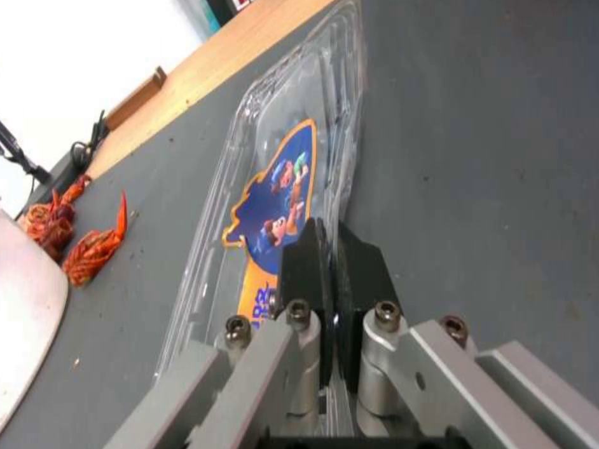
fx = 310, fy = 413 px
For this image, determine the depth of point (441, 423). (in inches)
around 2.7 inches

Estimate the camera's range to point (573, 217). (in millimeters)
around 115 millimeters

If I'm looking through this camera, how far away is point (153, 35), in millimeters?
around 610 millimeters

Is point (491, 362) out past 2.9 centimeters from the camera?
yes

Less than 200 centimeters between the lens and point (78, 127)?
yes

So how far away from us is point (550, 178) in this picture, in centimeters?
around 12.6 centimeters

